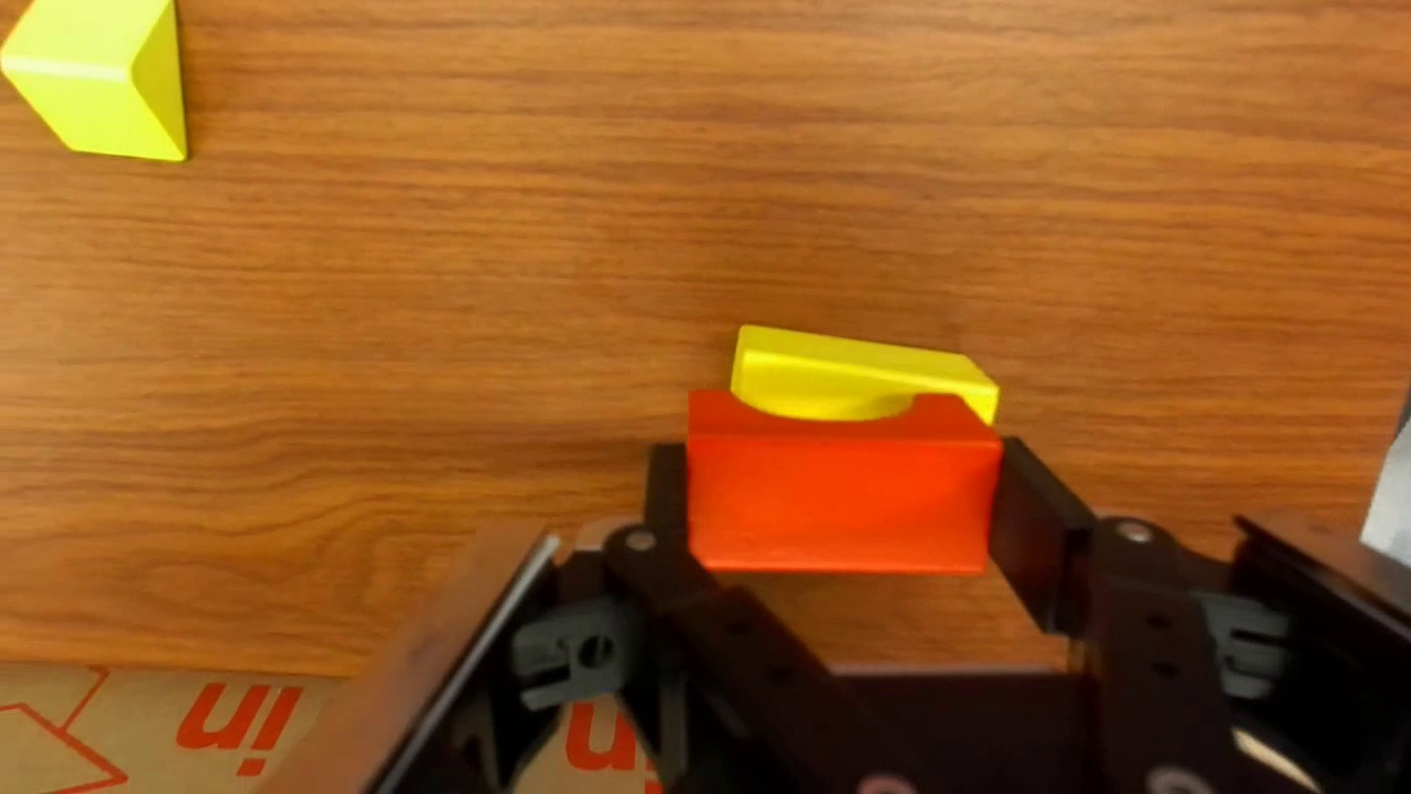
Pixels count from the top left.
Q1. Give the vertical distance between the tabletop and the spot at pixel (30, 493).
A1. 0 mm.

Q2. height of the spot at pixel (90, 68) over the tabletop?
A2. 23 mm.

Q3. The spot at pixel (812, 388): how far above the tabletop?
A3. 29 mm.

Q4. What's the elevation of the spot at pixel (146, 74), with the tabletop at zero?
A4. 17 mm.

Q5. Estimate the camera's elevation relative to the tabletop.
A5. 217 mm.

